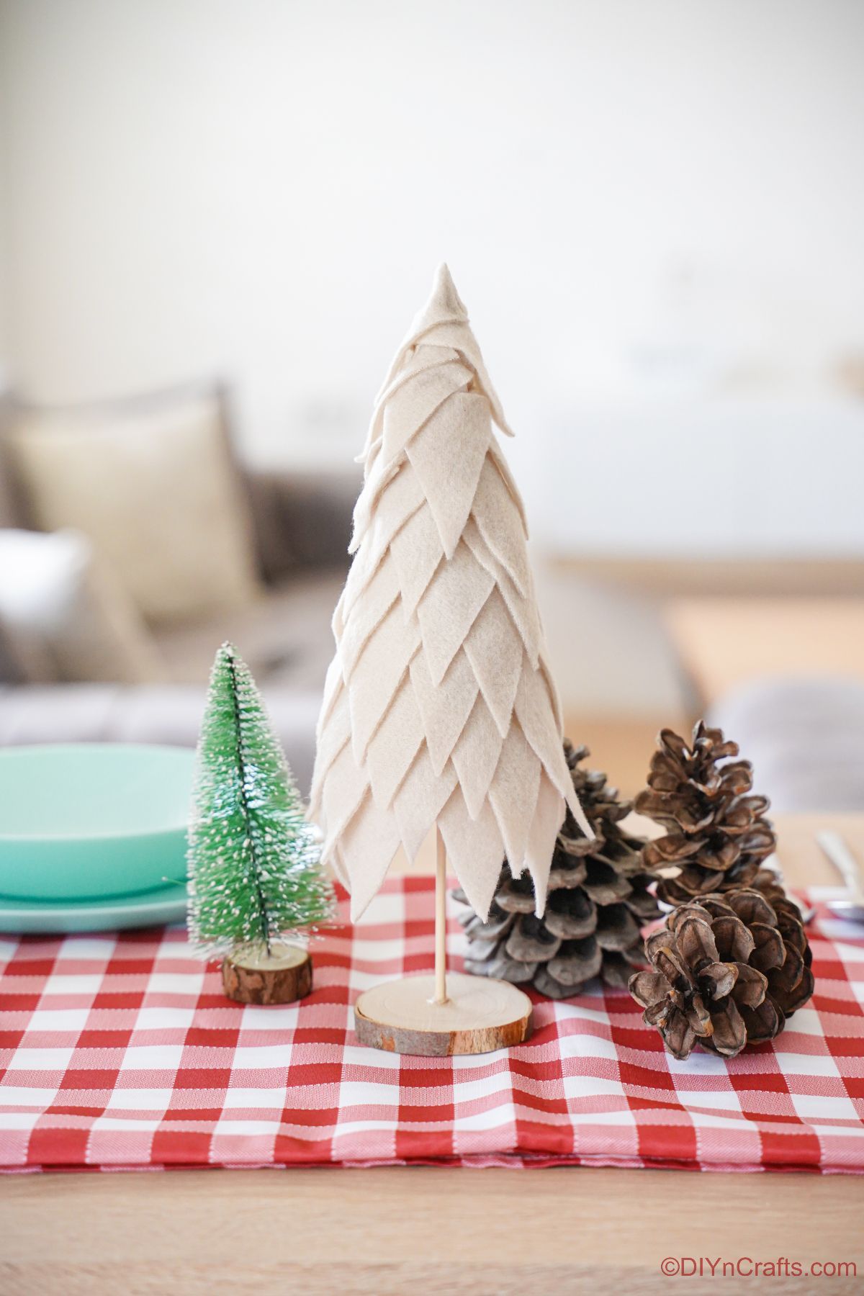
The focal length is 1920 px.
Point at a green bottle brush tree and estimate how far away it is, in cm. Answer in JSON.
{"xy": [250, 848], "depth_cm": 89.8}
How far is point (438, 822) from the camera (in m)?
0.815
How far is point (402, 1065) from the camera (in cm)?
84.2
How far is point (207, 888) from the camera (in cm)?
89.6
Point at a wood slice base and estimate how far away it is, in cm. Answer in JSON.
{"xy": [442, 1022], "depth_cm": 85.9}
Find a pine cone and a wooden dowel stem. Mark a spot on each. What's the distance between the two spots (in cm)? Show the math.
Pine cone: at (573, 903), depth: about 90.3 cm
Wooden dowel stem: at (441, 920), depth: about 85.9 cm
Offset in the image plane: about 6.2 cm
Depth offset = 90.3 - 85.9 = 4.4 cm
Total distance = sqrt(offset in the image plane^2 + depth offset^2) = sqrt(6.2^2 + 4.4^2) = 7.6 cm
